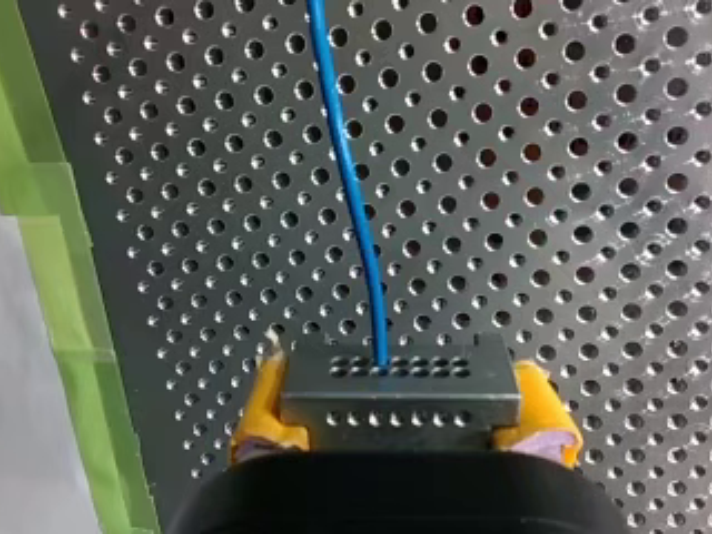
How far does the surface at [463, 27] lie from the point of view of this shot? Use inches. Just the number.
11

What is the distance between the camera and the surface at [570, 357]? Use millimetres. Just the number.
327

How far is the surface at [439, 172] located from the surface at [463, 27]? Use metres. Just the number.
0.06

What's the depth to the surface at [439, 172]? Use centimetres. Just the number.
31

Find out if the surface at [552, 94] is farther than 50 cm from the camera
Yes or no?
No

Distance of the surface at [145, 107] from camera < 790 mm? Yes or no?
Yes

